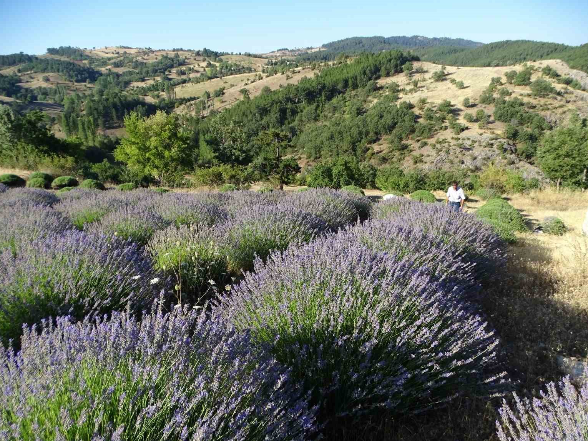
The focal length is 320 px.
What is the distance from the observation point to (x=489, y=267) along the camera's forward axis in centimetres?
384

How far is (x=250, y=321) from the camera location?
6.66 feet

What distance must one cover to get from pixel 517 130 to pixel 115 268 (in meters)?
58.0

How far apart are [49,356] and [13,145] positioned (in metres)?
33.6

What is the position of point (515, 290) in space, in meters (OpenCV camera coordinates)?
(2.70, 0.86, 3.92)

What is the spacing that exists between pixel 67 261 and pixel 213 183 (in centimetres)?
1727

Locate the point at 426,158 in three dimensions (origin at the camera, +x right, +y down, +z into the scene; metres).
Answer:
(19.66, -9.17, 47.79)

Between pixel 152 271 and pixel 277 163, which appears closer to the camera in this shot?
pixel 152 271

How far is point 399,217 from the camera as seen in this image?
4814 mm

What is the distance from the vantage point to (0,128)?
26.4 meters

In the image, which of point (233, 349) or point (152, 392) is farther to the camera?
point (233, 349)

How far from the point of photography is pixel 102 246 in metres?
2.79

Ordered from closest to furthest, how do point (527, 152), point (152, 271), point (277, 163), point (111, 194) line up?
point (152, 271) → point (111, 194) → point (277, 163) → point (527, 152)

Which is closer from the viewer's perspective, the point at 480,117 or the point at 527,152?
the point at 527,152

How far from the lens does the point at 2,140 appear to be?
2649 centimetres

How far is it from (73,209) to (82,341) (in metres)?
5.02

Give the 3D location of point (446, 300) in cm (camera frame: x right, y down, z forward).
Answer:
(101, 53, 213)

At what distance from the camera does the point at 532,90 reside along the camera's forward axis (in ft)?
181

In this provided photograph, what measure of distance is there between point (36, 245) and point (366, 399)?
283 cm

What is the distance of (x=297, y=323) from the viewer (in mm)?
1878

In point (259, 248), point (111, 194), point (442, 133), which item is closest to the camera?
point (259, 248)

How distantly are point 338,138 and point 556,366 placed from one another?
5897 cm

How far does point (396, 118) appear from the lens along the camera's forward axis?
57482mm
